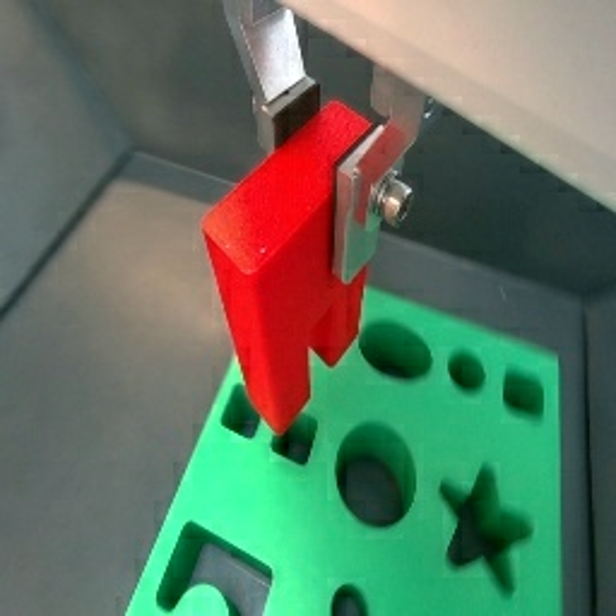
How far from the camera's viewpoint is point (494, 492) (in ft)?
0.792

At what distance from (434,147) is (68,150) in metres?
0.406

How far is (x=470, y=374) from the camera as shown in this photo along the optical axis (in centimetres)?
29.0

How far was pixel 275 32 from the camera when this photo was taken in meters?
0.116

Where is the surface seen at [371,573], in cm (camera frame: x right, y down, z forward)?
(4.2, 11.8, 22.0)

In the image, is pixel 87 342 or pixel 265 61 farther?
pixel 87 342

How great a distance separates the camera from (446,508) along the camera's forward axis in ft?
0.766

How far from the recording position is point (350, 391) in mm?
272

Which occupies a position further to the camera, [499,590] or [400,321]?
[400,321]

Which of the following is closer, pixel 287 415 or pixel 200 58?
pixel 287 415

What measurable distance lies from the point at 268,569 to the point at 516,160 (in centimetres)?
30.4

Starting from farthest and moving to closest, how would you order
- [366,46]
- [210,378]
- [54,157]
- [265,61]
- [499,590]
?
[54,157], [210,378], [499,590], [265,61], [366,46]

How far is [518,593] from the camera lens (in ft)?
0.696

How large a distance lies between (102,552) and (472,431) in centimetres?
27.6

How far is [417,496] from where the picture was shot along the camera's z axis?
0.779ft

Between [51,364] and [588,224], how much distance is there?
486 mm

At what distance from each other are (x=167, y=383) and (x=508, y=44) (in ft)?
1.071

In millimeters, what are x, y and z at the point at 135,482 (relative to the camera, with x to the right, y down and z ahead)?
(-132, 105, 298)

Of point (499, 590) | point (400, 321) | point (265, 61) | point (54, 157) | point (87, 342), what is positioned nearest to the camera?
point (265, 61)

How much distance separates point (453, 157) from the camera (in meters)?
0.336

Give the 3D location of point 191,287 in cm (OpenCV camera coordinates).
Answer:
(-11.2, -1.6, 38.4)

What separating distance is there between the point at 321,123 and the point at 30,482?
322 mm

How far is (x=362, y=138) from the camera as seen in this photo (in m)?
0.123
